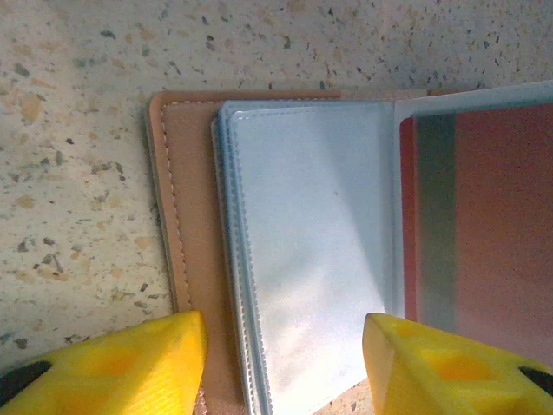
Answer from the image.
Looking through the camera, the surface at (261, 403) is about 97 mm away.
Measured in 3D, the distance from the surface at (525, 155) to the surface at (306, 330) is 75 mm.
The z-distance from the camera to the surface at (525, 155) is 84 mm.
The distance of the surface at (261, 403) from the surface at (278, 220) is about 54 mm.
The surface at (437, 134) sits 103 mm from the camera.
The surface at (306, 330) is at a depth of 102 mm.
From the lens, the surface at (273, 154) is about 88 mm away.
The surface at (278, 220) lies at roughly 92 mm from the camera.
